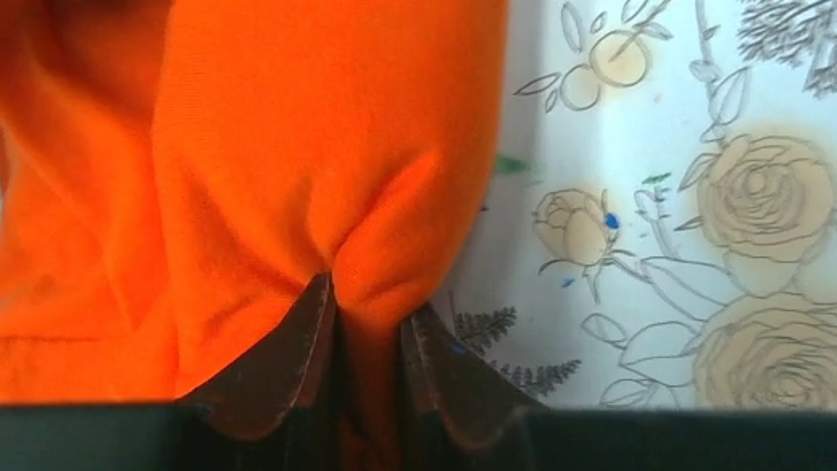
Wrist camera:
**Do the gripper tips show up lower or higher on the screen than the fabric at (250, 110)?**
lower

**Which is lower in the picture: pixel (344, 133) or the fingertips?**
the fingertips

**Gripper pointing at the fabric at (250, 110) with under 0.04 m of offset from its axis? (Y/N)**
N

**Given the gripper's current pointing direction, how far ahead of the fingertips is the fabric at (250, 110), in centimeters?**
roughly 1.2 cm

